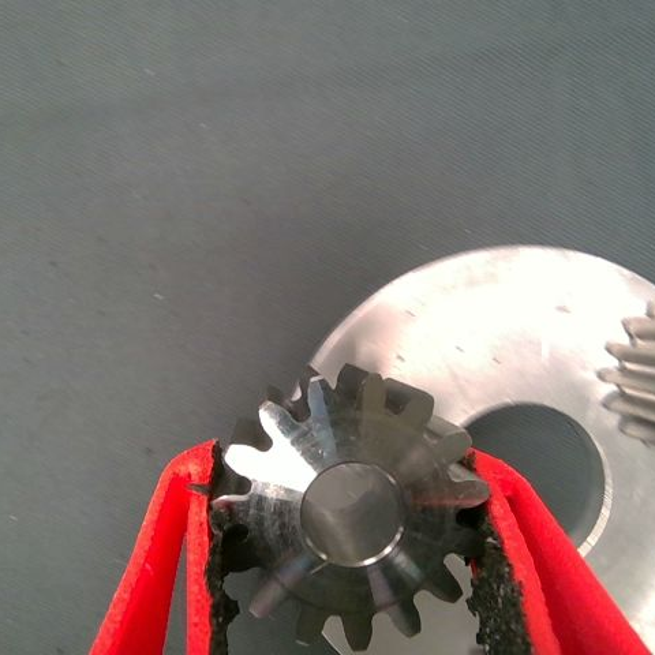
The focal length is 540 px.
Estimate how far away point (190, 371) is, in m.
0.15
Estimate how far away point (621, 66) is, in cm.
15.4
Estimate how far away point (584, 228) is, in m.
0.16
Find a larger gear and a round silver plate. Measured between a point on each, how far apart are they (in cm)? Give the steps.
Larger gear: at (351, 491), depth: about 7.6 cm
Round silver plate: at (496, 328), depth: about 14.9 cm
Offset in the image plane: about 5.5 cm
Depth offset = 14.9 - 7.6 = 7.3 cm
Straight-line distance = sqrt(offset in the image plane^2 + depth offset^2) = sqrt(5.5^2 + 7.3^2) = 9.1 cm
